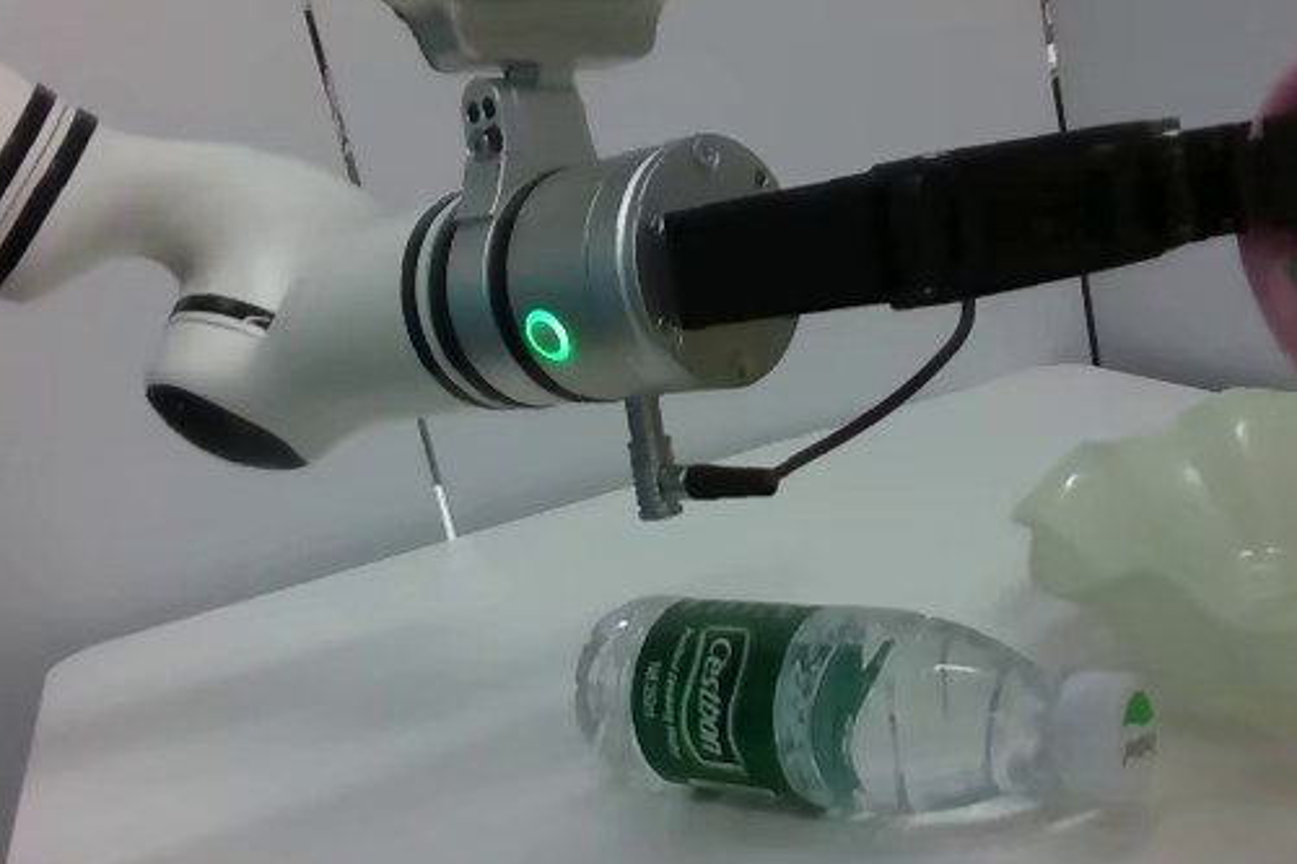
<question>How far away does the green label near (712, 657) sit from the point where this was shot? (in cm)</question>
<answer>About 47.0 cm.</answer>
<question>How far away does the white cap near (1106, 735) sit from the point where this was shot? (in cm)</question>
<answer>About 41.0 cm.</answer>
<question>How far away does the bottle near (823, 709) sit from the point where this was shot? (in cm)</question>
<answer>About 44.4 cm.</answer>
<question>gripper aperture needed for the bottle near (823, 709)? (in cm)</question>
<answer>About 5.8 cm.</answer>
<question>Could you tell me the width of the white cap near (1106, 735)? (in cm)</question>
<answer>About 2.9 cm.</answer>
